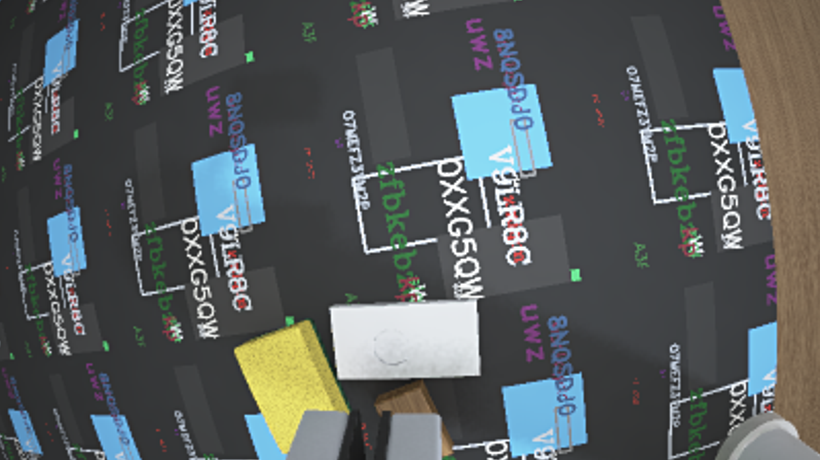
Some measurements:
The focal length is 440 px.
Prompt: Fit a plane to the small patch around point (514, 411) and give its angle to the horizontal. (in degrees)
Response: 0°.

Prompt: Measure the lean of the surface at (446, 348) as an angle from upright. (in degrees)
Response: 90°.

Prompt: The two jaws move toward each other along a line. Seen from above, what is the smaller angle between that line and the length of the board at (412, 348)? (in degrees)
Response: 4°.

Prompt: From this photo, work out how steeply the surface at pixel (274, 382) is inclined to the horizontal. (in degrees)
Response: 0°.

